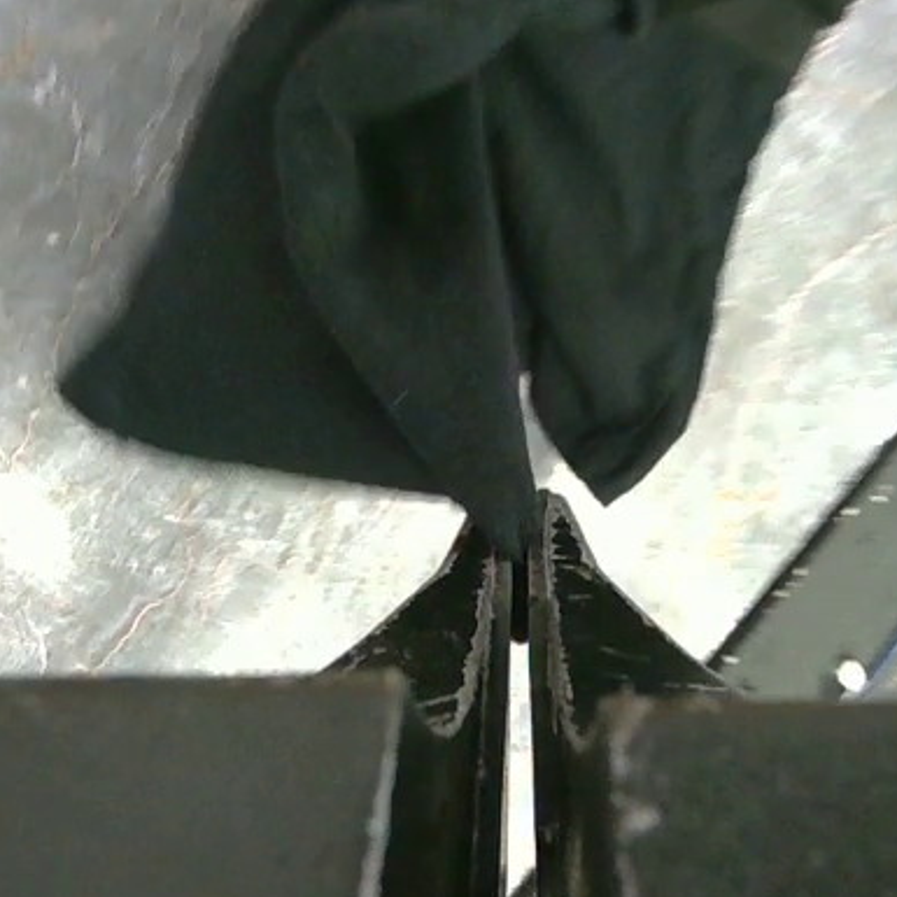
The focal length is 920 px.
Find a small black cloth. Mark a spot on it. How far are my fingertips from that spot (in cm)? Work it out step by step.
Where the fingertips would meet: at (522, 507), depth ≈ 14.9 cm
Small black cloth: at (523, 224), depth ≈ 28.2 cm
Forward = object depth − fingertip depth = 28.2 − 14.9 = 13.3 cm
Right of the fingertips ≈ -0.1 cm
Down from the fingertips ≈ -7.0 cm
Total distance = √(forward² + right² + down²) = √(13.3² + (-0.1)² + (-7.0)²) = 15.0 cm
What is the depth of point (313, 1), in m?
0.258
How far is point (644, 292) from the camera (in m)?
0.306
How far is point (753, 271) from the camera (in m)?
0.335
